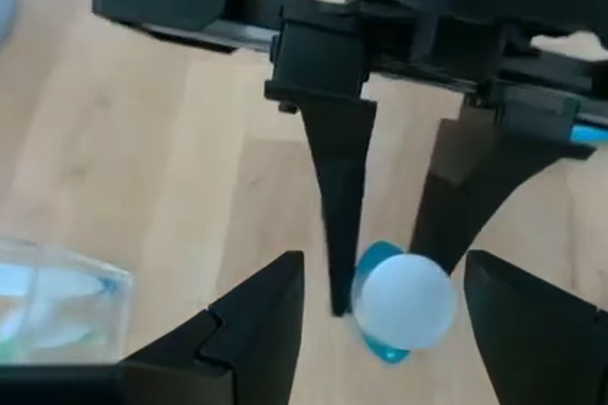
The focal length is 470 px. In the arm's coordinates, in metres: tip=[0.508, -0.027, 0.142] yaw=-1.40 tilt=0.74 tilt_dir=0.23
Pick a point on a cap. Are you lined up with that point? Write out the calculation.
Cap: pixel (404, 303)
Spot straight below the gripper: (382, 266)
Gap right in the image ~ 0.005 m
Gap up in the image ~ -0.009 m
Image right, in the arm's axes = (cos(yaw), sin(yaw)) = (cos(-1.40), sin(-1.40)) = (0.170, -0.985)
Image up, in the arm's axes = (-sin(yaw), cos(yaw)) = (0.985, 0.170)
Move = gap right * image right + gap up * image up = 0.005 * (0.170, -0.985) + (-0.009) * (0.985, 0.170) = (-0.008, -0.006) m
Goal = tip + move = (0.508, -0.027) + (-0.008, -0.006) = (0.500, -0.033) m
Length of the move = sqrt((-0.008)**2 + (-0.006)**2) = 0.010 m
Lined up (within 0.02 m)? 0.010 < 0.02, so yes
